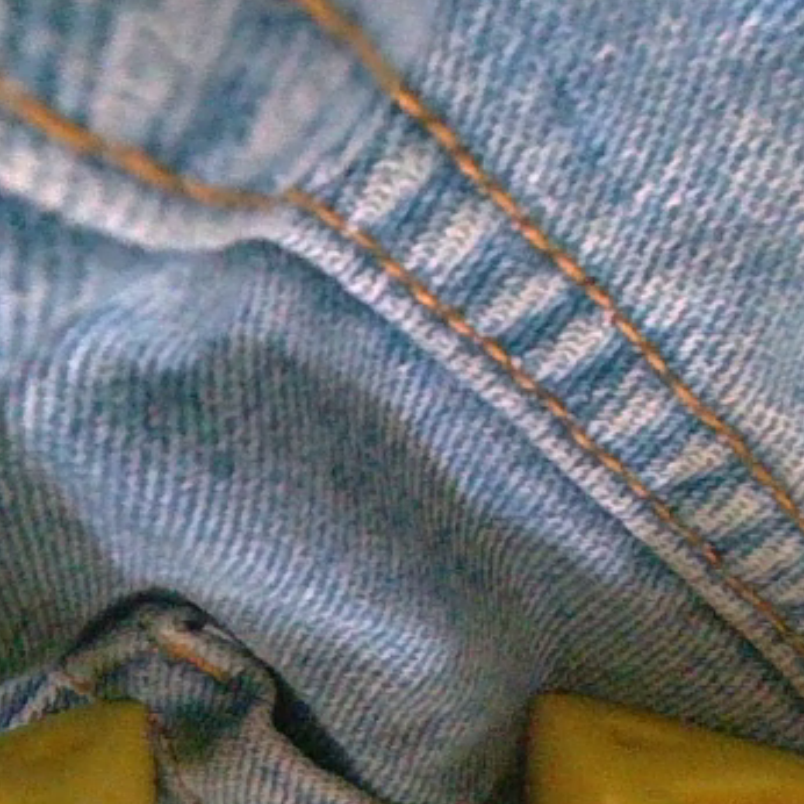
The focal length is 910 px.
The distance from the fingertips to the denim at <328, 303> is 47 millimeters.
